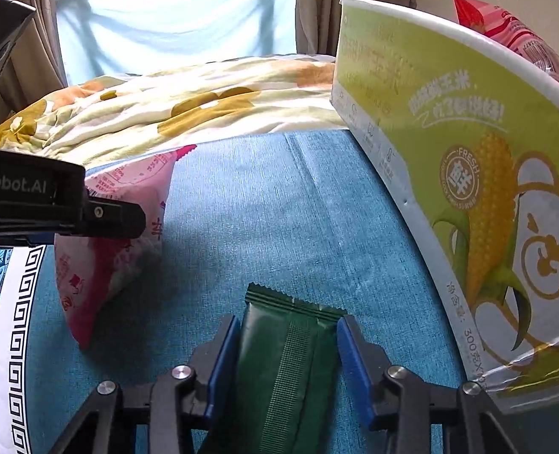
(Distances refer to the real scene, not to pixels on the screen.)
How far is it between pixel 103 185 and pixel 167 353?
3.82 inches

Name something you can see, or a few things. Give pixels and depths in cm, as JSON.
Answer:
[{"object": "dark green wrapper", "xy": [282, 388], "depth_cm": 9.7}, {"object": "green corn box", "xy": [456, 180], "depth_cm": 10.0}]

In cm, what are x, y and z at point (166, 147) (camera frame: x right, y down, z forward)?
(-24.7, -18.1, 52.1)

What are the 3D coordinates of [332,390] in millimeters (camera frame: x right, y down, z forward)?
(25, 76, 103)

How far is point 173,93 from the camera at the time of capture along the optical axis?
67.3 centimetres

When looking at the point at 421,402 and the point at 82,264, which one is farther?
the point at 82,264

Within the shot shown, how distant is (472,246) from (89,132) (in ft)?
2.93

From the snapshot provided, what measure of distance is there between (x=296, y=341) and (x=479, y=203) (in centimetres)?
10.4

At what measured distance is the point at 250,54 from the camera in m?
1.13

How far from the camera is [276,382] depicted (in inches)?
3.86

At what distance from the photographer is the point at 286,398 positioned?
3.69 inches

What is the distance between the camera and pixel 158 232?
0.472 ft

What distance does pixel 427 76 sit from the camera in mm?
100

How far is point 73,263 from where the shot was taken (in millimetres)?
106

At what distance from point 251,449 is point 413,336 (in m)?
0.10

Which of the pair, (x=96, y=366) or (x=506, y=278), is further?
(x=96, y=366)

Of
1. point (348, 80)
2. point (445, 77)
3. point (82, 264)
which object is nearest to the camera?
point (445, 77)

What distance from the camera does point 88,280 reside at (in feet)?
0.36
